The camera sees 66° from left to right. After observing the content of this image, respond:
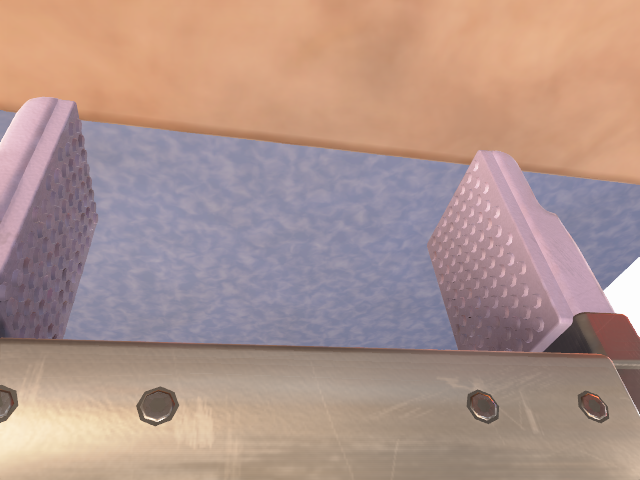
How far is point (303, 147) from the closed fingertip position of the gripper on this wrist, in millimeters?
1146

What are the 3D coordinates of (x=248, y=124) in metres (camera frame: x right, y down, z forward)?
(-0.027, -0.043, 0.185)

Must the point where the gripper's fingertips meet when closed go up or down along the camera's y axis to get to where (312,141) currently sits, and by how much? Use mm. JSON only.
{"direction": "up", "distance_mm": 24}

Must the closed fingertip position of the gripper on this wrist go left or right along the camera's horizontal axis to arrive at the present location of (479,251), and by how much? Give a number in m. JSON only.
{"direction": "right", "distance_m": 0.049}

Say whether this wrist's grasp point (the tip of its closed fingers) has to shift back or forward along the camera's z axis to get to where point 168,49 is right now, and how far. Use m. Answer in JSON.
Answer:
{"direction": "forward", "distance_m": 0.031}

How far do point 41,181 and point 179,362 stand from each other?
4.9cm

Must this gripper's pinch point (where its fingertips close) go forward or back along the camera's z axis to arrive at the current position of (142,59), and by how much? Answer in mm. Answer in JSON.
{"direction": "forward", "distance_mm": 33}

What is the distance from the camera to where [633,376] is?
8.7 centimetres

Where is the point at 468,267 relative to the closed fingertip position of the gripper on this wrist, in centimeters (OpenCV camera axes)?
(4.8, 2.2, -0.3)

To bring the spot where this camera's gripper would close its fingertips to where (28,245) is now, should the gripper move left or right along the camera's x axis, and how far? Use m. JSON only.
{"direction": "left", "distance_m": 0.040}

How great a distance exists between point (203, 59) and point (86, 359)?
5.03 inches

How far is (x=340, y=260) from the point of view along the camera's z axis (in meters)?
1.610

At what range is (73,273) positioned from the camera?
0.371 ft

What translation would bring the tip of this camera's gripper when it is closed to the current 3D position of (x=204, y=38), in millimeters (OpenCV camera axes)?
(-27, -51, 29)

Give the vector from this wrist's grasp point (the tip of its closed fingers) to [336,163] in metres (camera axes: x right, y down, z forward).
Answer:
(0.053, -0.187, 1.173)

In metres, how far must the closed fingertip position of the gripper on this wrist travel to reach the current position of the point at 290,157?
1.164

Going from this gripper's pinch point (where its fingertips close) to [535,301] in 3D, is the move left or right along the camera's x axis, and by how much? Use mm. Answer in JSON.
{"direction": "right", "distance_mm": 53}

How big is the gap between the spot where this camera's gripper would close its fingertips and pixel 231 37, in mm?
62

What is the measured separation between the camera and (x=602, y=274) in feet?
5.908
